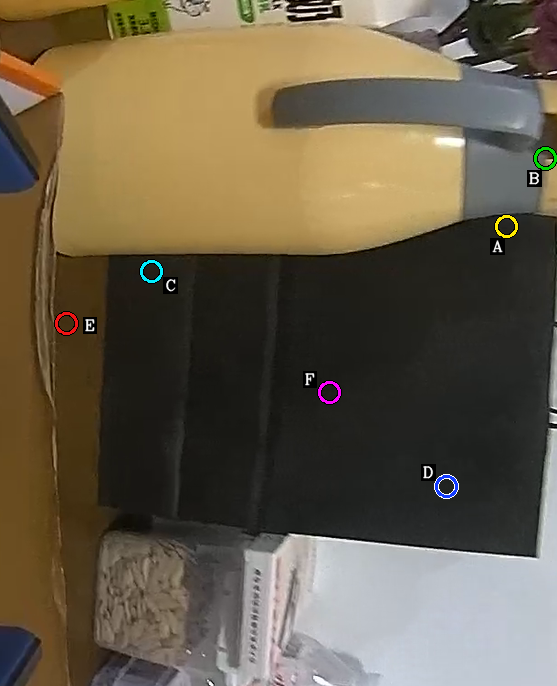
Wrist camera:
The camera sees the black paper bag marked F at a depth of 48 cm.
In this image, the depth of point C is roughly 50 cm.
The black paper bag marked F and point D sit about 10 cm from each other.
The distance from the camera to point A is 46 cm.
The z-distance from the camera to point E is 45 cm.
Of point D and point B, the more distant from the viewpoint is point D.
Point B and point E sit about 32 cm from each other.
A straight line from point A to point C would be 26 cm long.
